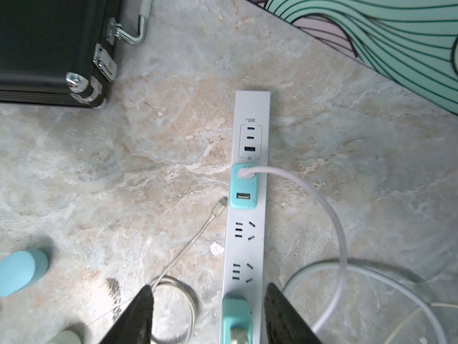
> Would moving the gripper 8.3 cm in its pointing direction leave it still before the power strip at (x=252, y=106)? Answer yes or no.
yes
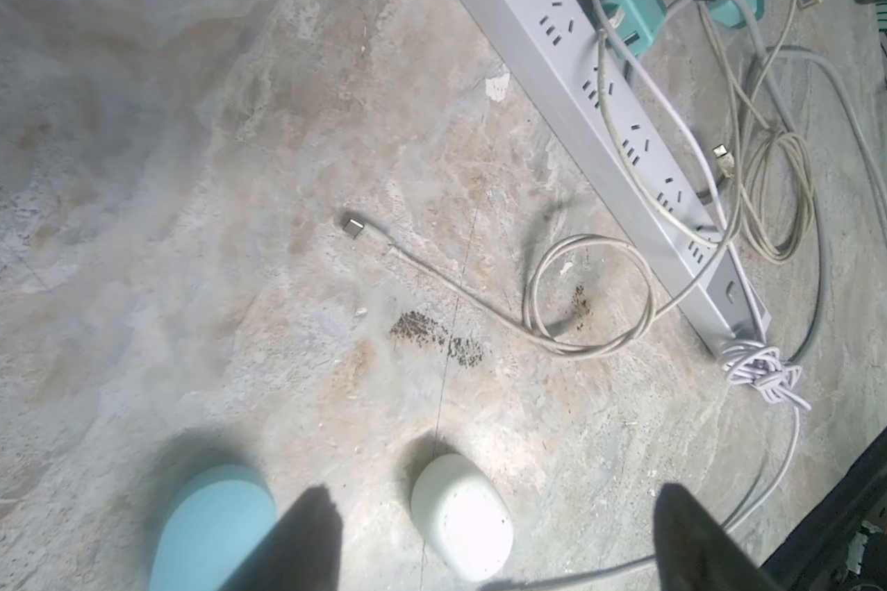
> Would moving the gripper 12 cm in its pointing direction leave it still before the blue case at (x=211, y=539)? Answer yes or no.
no
